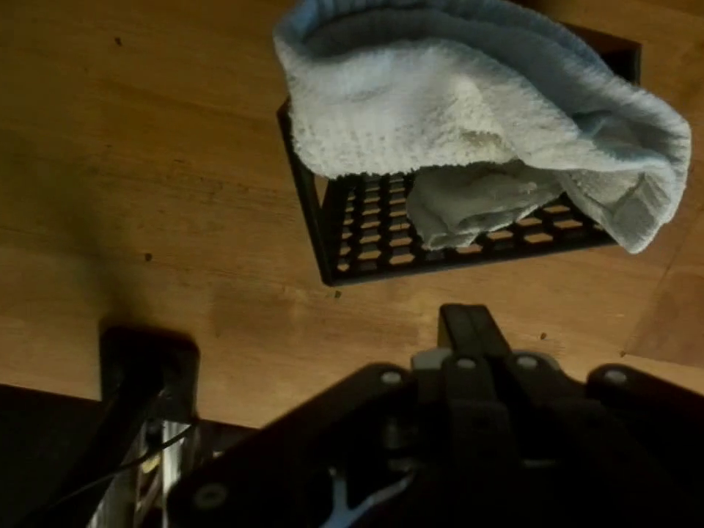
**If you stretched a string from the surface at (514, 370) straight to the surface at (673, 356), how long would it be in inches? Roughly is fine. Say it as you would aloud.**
Fourteen inches

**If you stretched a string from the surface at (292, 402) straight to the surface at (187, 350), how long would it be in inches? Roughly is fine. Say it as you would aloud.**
Four inches

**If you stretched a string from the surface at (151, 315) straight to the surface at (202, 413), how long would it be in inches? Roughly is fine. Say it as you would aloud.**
Four inches

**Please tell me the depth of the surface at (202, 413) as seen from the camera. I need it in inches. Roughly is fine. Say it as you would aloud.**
Eighteen inches

